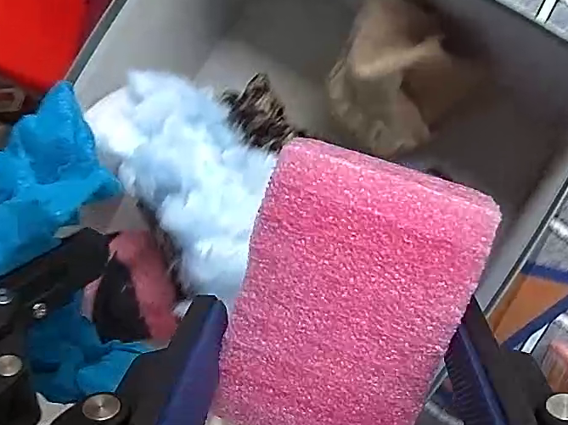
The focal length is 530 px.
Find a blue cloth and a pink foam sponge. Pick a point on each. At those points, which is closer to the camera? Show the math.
Blue cloth: at (44, 175), depth ≈ 14.2 cm
Pink foam sponge: at (365, 251), depth ≈ 10.2 cm
Depths: 10.2 < 14.2
Answer: pink foam sponge
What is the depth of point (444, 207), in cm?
10.0
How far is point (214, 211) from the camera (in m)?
0.198
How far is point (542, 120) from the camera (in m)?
0.253
